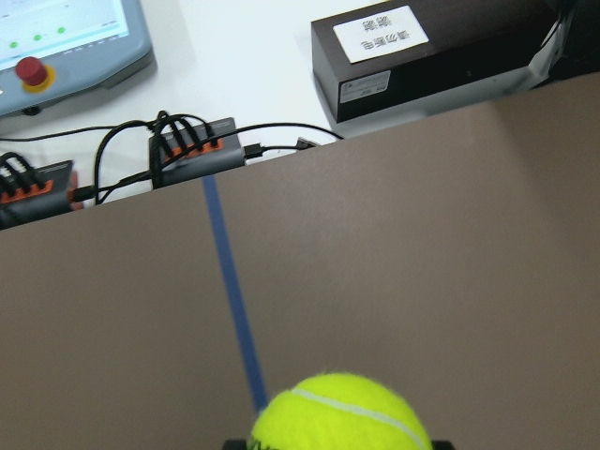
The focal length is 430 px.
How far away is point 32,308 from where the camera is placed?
1.011 feet

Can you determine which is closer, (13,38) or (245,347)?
(245,347)

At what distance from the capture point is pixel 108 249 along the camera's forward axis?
320mm

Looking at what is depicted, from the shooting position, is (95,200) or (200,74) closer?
(95,200)

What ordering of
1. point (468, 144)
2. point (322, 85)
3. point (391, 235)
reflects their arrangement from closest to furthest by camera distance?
point (391, 235)
point (468, 144)
point (322, 85)

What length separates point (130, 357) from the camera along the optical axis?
293 millimetres

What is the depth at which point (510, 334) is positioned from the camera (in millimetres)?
285

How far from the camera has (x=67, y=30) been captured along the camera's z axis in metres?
0.50

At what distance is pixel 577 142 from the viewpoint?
33.2 cm

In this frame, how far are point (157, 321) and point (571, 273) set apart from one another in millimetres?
288

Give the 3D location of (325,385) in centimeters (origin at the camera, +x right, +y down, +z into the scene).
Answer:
(0.9, 5.4, 14.4)

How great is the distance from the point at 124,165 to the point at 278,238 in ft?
0.78

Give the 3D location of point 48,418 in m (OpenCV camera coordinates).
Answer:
(-0.166, 0.128, 0.283)

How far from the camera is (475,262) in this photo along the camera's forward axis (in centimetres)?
30.3

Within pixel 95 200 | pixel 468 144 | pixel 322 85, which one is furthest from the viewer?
pixel 322 85

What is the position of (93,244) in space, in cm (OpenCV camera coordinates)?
(-15.4, 1.6, 32.2)

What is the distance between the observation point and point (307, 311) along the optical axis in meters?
0.30

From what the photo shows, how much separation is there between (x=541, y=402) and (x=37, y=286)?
35.2 cm

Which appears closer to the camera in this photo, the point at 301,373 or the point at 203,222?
the point at 301,373

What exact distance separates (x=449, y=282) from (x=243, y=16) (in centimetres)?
40.7

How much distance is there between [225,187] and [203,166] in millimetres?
94

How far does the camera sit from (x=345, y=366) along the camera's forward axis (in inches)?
11.24

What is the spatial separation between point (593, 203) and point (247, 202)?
0.25 meters
